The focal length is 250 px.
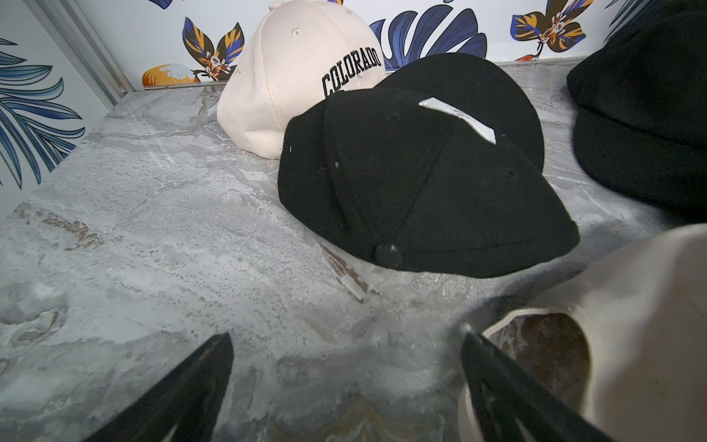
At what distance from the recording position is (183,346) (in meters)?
0.146

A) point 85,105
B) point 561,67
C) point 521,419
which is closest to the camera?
point 521,419

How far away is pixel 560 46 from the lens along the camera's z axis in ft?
1.347

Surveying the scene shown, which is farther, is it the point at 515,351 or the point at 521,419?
the point at 515,351

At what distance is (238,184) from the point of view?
9.06 inches

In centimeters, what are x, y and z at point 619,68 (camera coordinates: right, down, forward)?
(27.2, -13.1, 24.6)

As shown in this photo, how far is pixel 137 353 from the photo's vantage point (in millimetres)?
144

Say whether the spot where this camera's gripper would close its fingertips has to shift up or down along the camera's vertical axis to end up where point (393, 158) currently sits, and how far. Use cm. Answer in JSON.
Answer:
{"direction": "up", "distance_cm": 7.7}

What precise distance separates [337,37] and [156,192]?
20.9 centimetres

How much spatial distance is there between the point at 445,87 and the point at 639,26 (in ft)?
0.722

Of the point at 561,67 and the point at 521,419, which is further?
the point at 561,67

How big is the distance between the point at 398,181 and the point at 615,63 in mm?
299

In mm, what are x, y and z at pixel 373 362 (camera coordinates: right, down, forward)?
(14, 80, 138)

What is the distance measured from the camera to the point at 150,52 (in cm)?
36.6

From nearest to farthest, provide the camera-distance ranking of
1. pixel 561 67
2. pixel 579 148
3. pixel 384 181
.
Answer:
pixel 384 181, pixel 579 148, pixel 561 67

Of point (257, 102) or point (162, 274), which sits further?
point (257, 102)

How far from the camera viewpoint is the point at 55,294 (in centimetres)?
16.8

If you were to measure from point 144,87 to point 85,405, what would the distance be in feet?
1.426

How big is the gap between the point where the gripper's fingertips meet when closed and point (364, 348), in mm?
55

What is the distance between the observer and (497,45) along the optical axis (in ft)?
1.313

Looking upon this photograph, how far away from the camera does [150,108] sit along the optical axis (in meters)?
0.318

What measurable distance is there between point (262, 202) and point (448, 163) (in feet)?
0.508

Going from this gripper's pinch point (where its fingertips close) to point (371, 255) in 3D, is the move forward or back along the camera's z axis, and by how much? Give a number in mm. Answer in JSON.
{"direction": "forward", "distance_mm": 40}

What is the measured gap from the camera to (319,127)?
0.578ft

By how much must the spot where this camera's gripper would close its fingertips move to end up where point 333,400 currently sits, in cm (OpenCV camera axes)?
(-0.8, 4.2, 3.3)

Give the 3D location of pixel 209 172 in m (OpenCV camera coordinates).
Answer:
(-0.136, -0.034, 0.242)

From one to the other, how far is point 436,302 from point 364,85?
0.607ft
